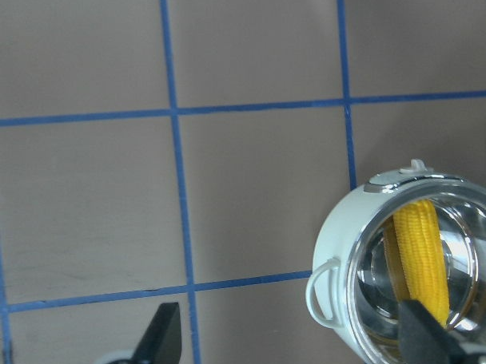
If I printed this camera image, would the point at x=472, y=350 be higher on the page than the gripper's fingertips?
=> No.
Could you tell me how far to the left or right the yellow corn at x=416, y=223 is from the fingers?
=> 17.8 cm to the right.
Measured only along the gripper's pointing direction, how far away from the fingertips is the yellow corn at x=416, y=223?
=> About 28.1 cm.
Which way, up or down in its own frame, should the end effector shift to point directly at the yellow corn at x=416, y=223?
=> Down.
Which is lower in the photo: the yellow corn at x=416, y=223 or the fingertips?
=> The fingertips.
